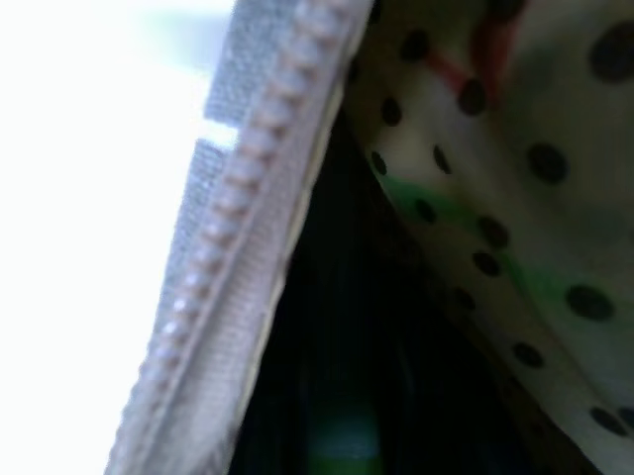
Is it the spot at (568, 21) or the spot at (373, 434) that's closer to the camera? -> spot at (568, 21)
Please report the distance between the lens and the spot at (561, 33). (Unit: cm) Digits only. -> 4.2
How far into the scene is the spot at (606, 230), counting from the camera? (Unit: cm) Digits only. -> 4.5
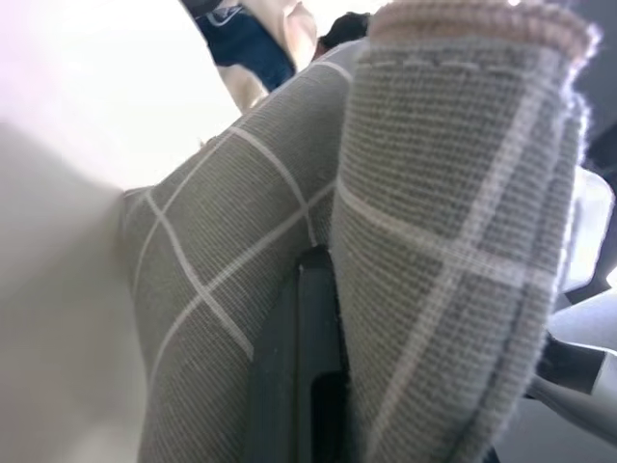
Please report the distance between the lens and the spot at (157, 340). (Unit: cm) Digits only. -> 9.3
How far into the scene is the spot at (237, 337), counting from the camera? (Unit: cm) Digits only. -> 8.2
